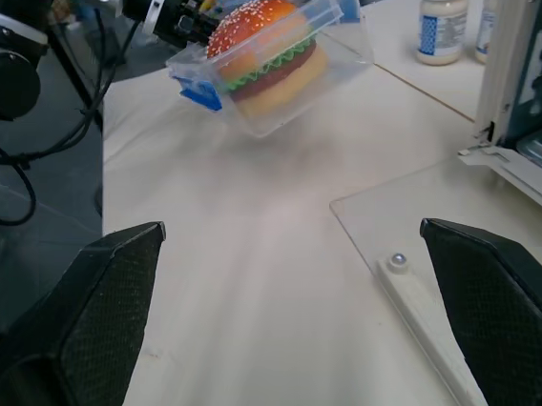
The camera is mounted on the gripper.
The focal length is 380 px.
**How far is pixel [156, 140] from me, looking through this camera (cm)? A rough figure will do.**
Close to 49 centimetres.

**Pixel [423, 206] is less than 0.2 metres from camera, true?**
No.

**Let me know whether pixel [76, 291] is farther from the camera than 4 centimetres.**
Yes.

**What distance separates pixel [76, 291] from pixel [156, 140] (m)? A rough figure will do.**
I'd say 0.45 metres.

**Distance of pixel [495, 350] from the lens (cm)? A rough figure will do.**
7 centimetres, roughly.

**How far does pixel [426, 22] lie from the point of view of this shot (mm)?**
Estimated at 445 millimetres.

